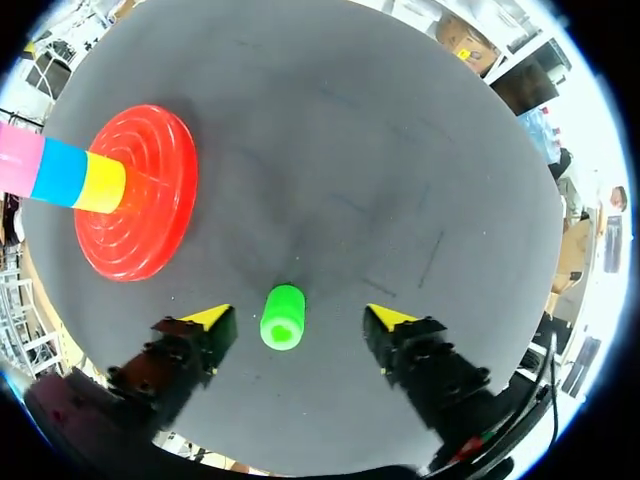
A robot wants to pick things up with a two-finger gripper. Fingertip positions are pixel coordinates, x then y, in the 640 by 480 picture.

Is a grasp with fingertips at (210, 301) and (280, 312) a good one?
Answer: No

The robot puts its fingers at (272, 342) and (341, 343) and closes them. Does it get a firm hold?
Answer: No

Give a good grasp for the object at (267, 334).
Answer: [[251, 306], [317, 316]]

